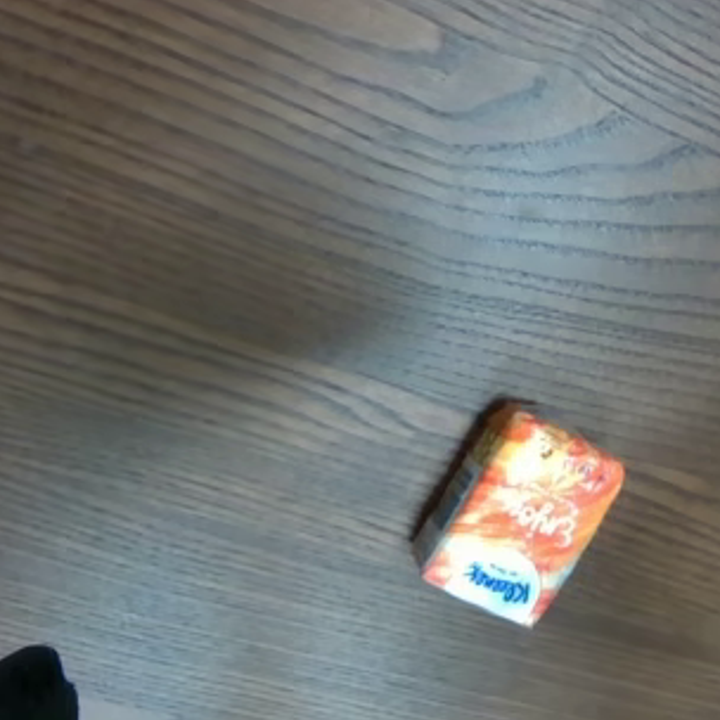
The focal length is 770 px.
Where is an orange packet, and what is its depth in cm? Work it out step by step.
Location: (510, 524)
Opposite edges: (464, 601), (568, 431)
Apparent size = √((568 - 464)² + (601 - 431)²) = 199 px
Actual size ≈ 7.6 cm
Depth = focal length × actual size / apparent size = 770 × 7.6 / 199 = 29.4 cm
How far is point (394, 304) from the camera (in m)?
0.281
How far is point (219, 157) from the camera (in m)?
0.255
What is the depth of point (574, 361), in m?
0.301
